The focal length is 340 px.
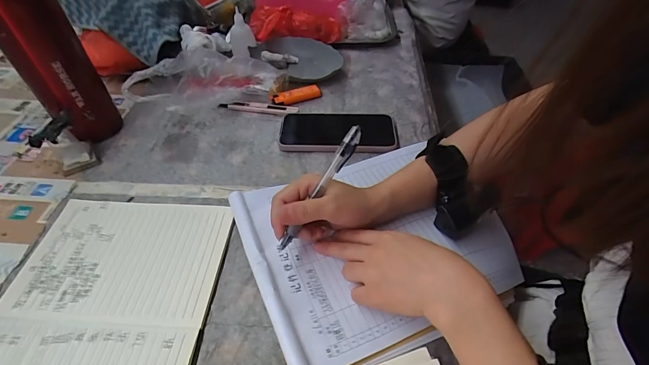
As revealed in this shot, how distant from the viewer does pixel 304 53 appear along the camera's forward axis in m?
0.627

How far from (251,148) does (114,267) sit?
0.713 feet

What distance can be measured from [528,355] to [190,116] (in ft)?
1.611

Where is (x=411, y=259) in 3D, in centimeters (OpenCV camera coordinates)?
(6.8, 6.0, 26.4)

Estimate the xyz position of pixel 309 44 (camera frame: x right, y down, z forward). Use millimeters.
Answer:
(-29, -257, 628)

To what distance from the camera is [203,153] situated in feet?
1.533

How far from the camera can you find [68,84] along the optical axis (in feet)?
1.379

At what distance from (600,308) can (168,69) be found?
571 mm

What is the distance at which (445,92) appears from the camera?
1.124m

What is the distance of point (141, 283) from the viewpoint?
1.081 ft

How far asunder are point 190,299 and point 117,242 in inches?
4.58

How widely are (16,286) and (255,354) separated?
24.8cm

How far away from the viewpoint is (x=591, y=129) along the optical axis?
13.32 inches

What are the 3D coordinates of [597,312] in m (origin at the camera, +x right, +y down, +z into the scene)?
(0.241, 0.115, 0.297)

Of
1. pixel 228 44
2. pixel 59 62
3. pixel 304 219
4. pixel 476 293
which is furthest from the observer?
pixel 228 44

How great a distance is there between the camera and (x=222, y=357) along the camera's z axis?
28.7 centimetres

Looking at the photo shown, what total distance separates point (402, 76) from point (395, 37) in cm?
13.7

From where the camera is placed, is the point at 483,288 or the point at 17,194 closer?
the point at 483,288

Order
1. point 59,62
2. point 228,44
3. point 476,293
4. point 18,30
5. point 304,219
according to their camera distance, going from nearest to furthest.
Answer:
1. point 476,293
2. point 304,219
3. point 18,30
4. point 59,62
5. point 228,44

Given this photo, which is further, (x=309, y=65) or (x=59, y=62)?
(x=309, y=65)

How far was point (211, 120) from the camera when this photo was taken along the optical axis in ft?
1.699

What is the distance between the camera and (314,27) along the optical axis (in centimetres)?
61.8

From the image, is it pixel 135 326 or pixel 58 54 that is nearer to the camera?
pixel 135 326
